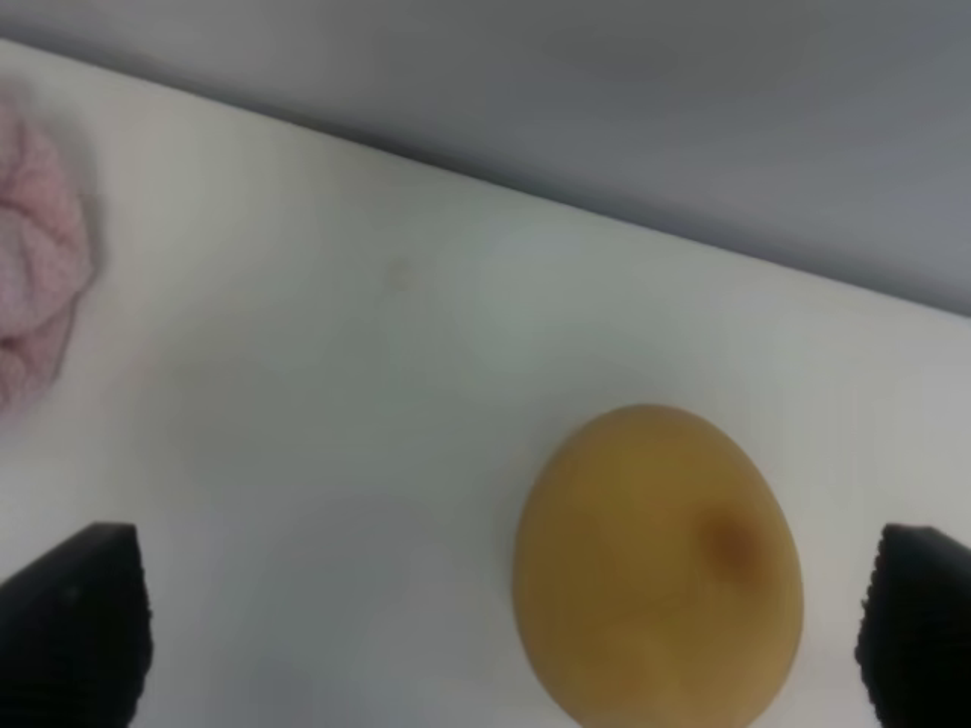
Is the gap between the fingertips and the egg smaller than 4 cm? nope
